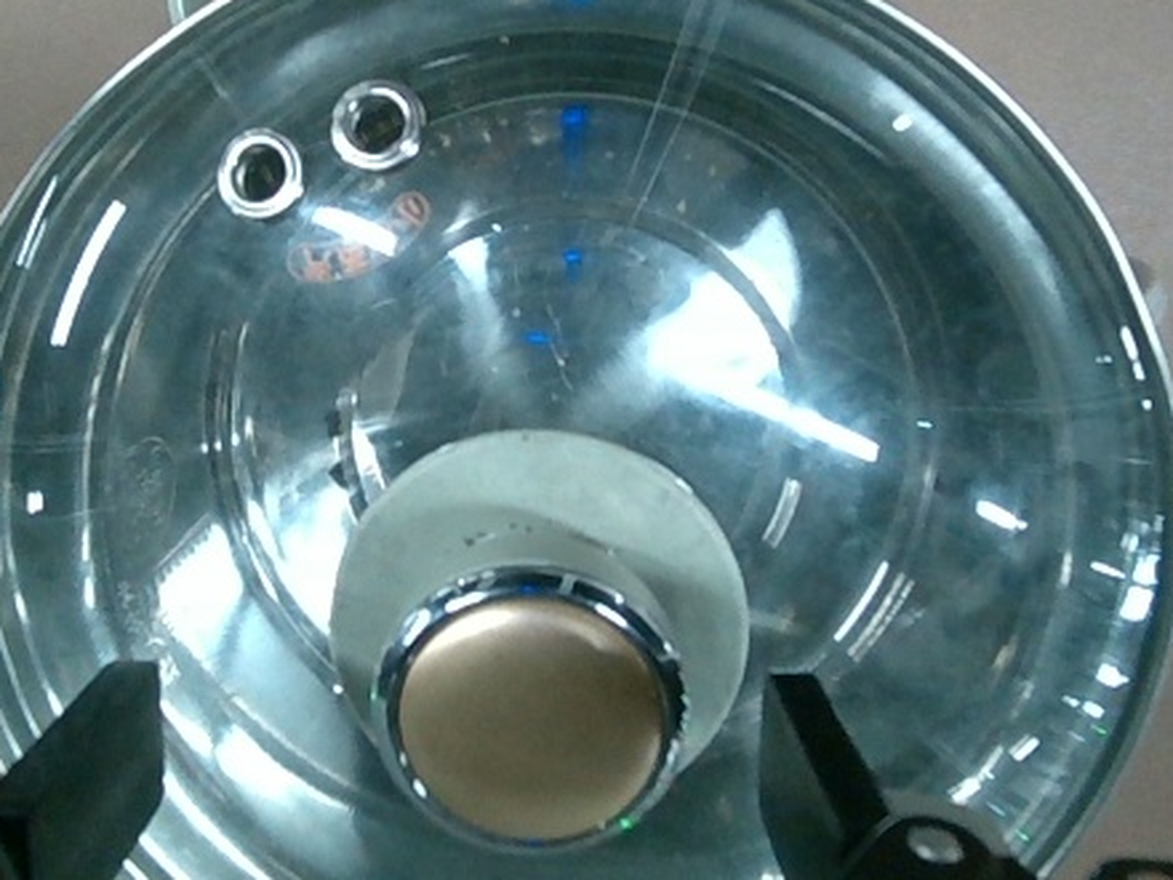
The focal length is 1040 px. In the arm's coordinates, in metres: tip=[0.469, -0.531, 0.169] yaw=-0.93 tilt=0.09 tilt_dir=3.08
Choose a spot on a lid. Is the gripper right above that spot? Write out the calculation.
Lid: at (569, 180)
Where the gripper would land: (463, 727)
Error right in the picture ≈ 0.018 m
Error up in the picture ≈ 0.085 m
Picture right, in the arm's axes = (cos(yaw), sin(yaw)) = (cos(-0.93), sin(-0.93)) = (0.598, -0.802)
Picture up, in the arm's axes = (-sin(yaw), cos(yaw)) = (0.802, 0.598)
Move = error right × picture right + error up × picture up = 0.018 × (0.598, -0.802) + 0.085 × (0.802, 0.598) = (0.079, 0.036) m
New position = tip + move = (0.469, -0.531) + (0.079, 0.036) = (0.548, -0.495) m
Distance to move = √(0.079² + 0.036²) = 0.087 m
Lined up (within 0.02 m)? 0.087 ≥ 0.02, so no
